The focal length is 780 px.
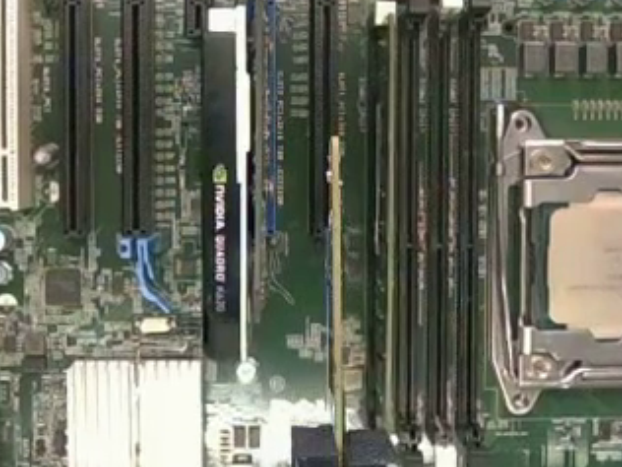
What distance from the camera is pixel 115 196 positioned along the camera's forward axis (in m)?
0.257

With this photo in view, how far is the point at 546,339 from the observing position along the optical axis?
265 millimetres

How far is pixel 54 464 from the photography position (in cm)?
26.8

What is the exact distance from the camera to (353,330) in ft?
0.878

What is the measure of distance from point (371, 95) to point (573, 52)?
0.068 metres

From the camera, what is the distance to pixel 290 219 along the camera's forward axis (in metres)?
0.262

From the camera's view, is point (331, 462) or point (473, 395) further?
point (473, 395)

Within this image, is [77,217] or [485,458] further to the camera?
[485,458]

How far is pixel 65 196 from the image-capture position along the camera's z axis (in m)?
0.250

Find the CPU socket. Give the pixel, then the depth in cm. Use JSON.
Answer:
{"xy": [607, 268], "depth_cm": 26.3}

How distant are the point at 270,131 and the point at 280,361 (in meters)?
0.078

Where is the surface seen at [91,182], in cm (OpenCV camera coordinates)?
(-7.3, -1.7, 25.6)

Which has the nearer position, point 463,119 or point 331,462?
point 331,462

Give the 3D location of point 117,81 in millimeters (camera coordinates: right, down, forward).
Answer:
(-64, -50, 253)

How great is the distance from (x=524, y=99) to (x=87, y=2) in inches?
5.84

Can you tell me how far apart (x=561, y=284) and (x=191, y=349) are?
0.410 feet

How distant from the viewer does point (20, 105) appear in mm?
240

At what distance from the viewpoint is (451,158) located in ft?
0.858
